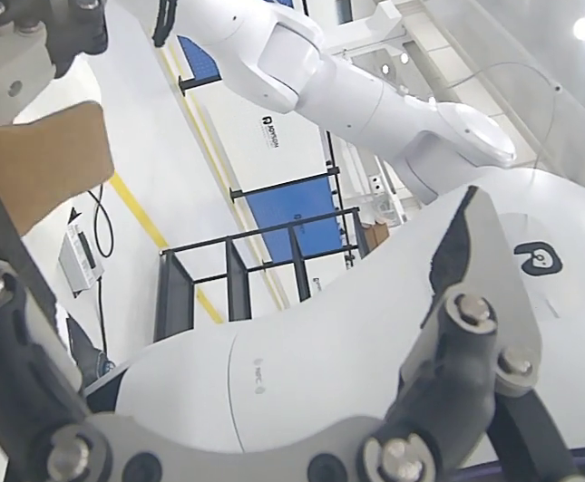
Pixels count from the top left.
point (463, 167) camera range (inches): 21.4
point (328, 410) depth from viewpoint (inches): 18.2
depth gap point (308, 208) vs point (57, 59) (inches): 162.9
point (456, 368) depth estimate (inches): 3.1
